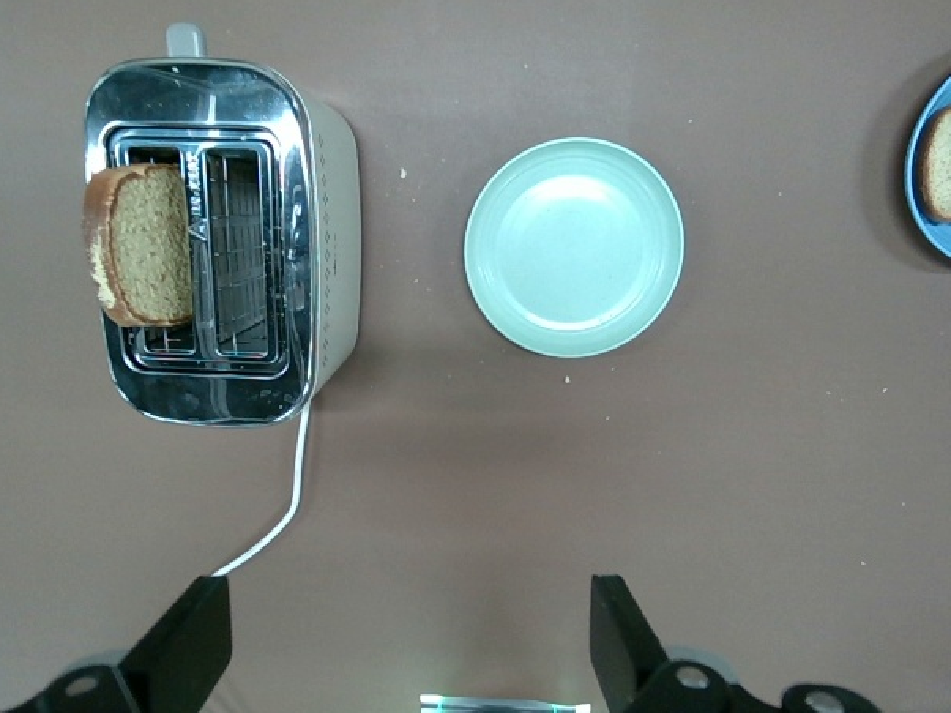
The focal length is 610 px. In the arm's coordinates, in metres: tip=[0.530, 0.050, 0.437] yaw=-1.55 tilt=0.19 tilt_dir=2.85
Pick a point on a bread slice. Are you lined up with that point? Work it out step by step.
Bread slice: pixel (136, 209)
Where the gripper would land: (467, 299)
Offset right in the image ≈ -0.200 m
Offset up in the image ≈ 0.095 m
Image right, in the arm's axes = (cos(yaw), sin(yaw)) = (cos(-1.55), sin(-1.55)) = (0.021, -1.000)
Image up, in the arm's axes = (-sin(yaw), cos(yaw)) = (1.000, 0.021)
Move = offset right * image right + offset up * image up = -0.200 * (0.021, -1.000) + 0.095 * (1.000, 0.021) = (0.091, 0.202) m
Target = tip + move = (0.530, 0.050) + (0.091, 0.202) = (0.621, 0.252) m
Distance to move = sqrt(0.091^2 + 0.202^2) = 0.222 m
Lined up (within 0.02 m)? 0.222 >= 0.02, so no
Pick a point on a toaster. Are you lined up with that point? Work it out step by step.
Toaster: pixel (265, 156)
Where the gripper would land: (467, 299)
Offset right in the image ≈ -0.123 m
Offset up in the image ≈ 0.126 m
Image right, in the arm's axes = (cos(yaw), sin(yaw)) = (cos(-1.55), sin(-1.55)) = (0.021, -1.000)
Image up, in the arm's axes = (-sin(yaw), cos(yaw)) = (1.000, 0.021)
Move = offset right * image right + offset up * image up = -0.123 * (0.021, -1.000) + 0.126 * (1.000, 0.021) = (0.123, 0.126) m
Target = tip + move = (0.530, 0.050) + (0.123, 0.126) = (0.653, 0.176) m
Distance to move = sqrt(0.123^2 + 0.126^2) = 0.176 m
Lined up (within 0.02 m)? 0.176 >= 0.02, so no
